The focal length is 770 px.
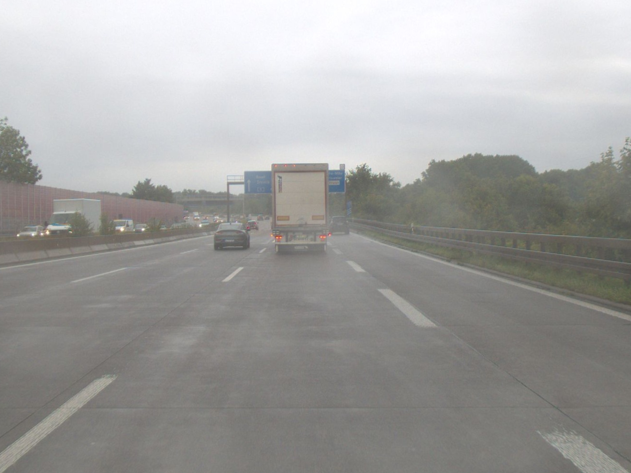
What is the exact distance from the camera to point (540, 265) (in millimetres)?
20729

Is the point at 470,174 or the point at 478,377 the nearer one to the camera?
the point at 478,377

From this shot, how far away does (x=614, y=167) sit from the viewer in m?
27.1

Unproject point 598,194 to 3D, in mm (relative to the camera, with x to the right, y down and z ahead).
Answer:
(9889, -1384, 26956)

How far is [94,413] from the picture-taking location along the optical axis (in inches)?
242

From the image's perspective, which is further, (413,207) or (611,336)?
(413,207)

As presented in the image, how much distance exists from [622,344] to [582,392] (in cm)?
305

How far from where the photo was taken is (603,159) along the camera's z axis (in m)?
27.1

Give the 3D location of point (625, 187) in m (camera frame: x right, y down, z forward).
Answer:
(9.89, -1.49, 24.56)

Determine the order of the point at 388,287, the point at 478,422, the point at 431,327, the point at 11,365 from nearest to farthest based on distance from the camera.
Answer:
the point at 478,422, the point at 11,365, the point at 431,327, the point at 388,287

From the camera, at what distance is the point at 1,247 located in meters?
27.9

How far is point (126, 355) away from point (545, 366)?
4.64 meters

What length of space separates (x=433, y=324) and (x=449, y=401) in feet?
16.0

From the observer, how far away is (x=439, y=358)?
8739 mm

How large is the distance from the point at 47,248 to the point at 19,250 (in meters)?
3.28

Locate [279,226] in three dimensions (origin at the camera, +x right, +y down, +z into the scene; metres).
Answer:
(-1.61, -0.43, 34.15)

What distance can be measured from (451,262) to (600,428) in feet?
72.3

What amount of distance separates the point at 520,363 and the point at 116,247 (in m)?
39.2

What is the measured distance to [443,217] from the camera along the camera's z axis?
59595 millimetres

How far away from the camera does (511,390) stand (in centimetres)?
706

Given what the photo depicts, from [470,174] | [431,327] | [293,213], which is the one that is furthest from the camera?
[470,174]

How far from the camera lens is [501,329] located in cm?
1082

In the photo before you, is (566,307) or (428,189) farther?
(428,189)
